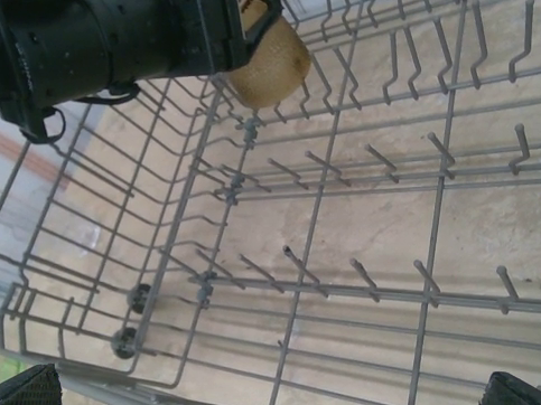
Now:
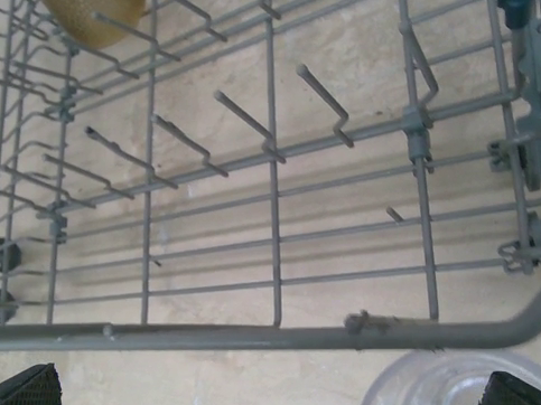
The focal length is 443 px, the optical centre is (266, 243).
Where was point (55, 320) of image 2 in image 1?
[175, 370]
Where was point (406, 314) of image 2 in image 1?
out of view
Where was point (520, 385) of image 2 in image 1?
on the gripper
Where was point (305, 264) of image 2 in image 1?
[431, 397]
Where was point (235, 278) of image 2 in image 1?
[359, 388]
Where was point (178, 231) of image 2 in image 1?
[311, 327]
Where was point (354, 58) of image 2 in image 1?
[512, 224]
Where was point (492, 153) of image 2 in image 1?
out of view
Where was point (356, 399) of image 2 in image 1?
out of view
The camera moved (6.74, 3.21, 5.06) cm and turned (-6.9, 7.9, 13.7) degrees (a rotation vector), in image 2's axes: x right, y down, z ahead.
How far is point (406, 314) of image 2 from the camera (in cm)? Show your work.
Same point in image 1: out of view, so can't triangulate
Depth ≈ 25.7 cm
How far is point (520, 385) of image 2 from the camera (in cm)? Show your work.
Same point in image 1: it moves with the camera, so can't triangulate
Depth ≈ 8.5 cm
